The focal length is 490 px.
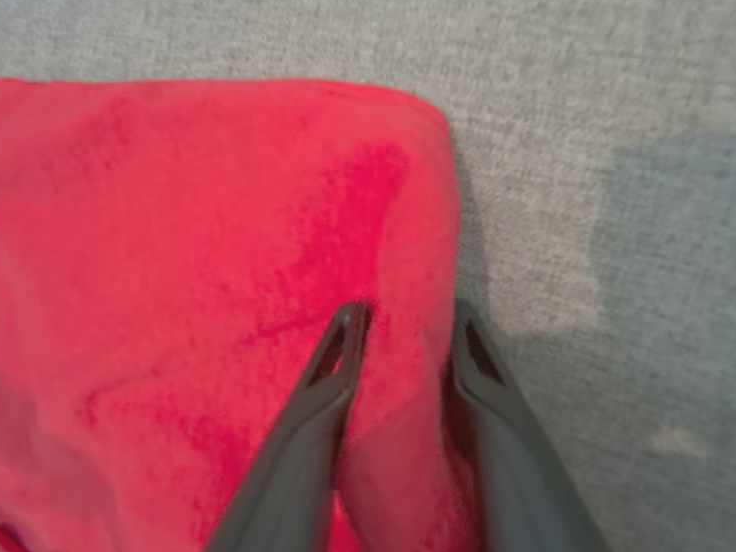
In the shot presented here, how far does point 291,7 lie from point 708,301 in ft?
0.33

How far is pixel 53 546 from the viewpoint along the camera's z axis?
165 mm

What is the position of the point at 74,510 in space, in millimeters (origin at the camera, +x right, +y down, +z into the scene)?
(-94, 76, 159)

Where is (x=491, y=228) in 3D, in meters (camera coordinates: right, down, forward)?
(0.023, -0.009, 0.094)

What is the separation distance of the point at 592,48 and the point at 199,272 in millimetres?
95

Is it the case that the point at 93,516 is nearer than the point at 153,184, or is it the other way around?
the point at 153,184

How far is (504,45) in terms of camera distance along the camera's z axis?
0.295 feet

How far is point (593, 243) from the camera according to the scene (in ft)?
0.28

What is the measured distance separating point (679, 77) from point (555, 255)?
0.04 meters

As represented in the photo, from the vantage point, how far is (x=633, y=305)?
0.279 ft

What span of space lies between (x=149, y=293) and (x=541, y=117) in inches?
3.95

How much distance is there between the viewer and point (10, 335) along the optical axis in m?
0.15

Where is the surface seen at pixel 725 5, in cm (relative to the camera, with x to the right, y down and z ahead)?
(5.8, -4.4, 7.5)

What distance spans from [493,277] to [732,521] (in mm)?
59

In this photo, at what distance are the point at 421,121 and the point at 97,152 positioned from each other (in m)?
0.08

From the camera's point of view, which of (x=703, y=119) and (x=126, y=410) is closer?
(x=703, y=119)

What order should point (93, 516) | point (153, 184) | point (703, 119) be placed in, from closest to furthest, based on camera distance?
point (703, 119) < point (153, 184) < point (93, 516)

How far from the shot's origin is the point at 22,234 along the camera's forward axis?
5.61 inches

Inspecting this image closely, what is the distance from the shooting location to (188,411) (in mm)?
124

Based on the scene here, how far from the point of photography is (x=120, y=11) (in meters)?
0.13

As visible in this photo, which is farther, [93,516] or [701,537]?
[93,516]

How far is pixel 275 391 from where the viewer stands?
0.368 feet

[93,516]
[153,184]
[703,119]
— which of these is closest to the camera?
[703,119]
